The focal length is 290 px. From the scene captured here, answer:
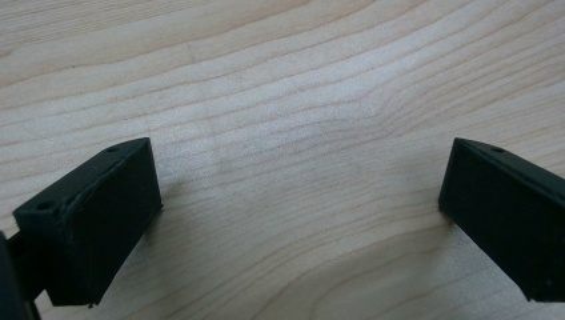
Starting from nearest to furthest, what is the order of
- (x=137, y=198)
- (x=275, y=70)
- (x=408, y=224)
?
1. (x=137, y=198)
2. (x=408, y=224)
3. (x=275, y=70)

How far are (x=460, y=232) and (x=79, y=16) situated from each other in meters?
0.17

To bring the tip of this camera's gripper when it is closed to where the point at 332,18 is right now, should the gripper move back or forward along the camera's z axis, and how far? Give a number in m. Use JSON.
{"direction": "forward", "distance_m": 0.019}

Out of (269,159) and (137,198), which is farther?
(269,159)

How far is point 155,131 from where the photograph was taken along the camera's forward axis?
0.10 meters

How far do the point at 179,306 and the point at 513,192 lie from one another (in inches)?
3.57

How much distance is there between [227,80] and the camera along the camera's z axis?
4.45 inches

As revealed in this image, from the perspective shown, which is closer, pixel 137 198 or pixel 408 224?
pixel 137 198

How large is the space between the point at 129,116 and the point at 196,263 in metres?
0.06

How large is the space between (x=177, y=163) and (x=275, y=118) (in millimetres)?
38

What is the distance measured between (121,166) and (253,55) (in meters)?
0.07

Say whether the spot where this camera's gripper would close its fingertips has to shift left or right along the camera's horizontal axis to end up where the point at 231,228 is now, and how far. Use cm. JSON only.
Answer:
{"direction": "left", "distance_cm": 2.1}

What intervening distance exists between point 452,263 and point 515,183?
4.0 cm

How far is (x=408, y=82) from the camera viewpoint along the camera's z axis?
0.12 meters

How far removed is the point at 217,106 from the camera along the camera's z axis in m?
0.11

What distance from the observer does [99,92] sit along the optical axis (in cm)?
11.0

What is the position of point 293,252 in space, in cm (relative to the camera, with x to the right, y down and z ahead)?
(0.3, 2.9, 9.0)

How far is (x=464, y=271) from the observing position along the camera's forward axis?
89 millimetres

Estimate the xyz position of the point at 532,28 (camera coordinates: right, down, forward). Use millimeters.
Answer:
(110, -58, 127)

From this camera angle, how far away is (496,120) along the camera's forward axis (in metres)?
0.11

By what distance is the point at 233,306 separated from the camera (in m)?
0.09

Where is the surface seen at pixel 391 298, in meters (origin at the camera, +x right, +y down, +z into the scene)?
(0.033, 0.041, 0.086)

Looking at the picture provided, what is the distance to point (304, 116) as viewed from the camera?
108mm

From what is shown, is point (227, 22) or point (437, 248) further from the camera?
point (227, 22)

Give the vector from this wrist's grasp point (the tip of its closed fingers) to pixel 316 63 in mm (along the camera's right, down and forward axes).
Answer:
(9, -35, 9)

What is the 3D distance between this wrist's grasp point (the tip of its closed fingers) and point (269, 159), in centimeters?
1.2

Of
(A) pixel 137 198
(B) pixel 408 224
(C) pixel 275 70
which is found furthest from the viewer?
(C) pixel 275 70
